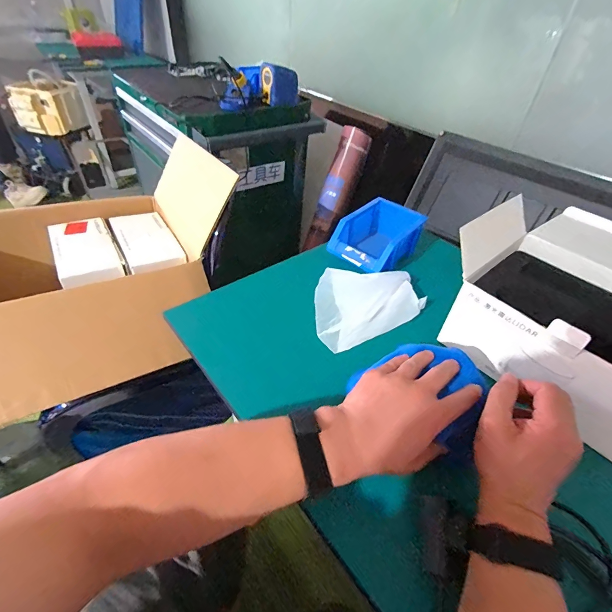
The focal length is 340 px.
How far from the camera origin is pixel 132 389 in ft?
2.582

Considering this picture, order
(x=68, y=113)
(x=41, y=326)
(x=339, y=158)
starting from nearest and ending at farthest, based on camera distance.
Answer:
(x=41, y=326) < (x=339, y=158) < (x=68, y=113)

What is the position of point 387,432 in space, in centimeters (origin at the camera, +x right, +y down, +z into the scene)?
(7.7, 11.9, 32.1)

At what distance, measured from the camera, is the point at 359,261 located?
627mm

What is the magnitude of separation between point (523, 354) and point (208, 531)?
42.6 centimetres

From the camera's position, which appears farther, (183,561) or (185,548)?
(183,561)

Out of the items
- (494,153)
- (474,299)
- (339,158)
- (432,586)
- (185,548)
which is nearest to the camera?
(185,548)

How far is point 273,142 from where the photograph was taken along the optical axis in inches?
41.74

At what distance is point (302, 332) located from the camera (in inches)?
21.88

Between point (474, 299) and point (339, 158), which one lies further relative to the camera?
point (339, 158)

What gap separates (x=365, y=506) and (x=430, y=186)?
0.891 meters

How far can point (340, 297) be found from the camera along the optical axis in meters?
0.555

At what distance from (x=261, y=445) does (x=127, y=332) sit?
452 millimetres

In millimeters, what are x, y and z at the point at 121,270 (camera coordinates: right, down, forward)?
(-395, -77, 732)

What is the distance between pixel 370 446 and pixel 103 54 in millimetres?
2754

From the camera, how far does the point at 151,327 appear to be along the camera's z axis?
64.0 centimetres

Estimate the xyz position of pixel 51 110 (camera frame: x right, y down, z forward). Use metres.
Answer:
(-1.402, -1.079, 1.882)

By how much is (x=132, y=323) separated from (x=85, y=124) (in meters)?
2.085

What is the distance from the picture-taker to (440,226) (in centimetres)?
98.8

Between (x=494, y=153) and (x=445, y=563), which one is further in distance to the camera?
(x=494, y=153)

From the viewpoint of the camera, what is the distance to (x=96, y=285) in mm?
614

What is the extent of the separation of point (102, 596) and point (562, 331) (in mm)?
652

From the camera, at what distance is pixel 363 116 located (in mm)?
1595
